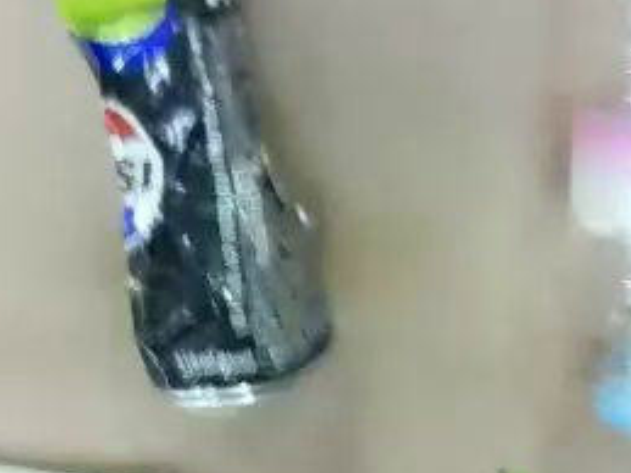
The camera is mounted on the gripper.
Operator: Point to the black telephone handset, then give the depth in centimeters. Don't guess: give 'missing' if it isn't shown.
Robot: missing
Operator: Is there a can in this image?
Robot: Yes
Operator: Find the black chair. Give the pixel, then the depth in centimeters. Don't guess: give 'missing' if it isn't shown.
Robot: missing
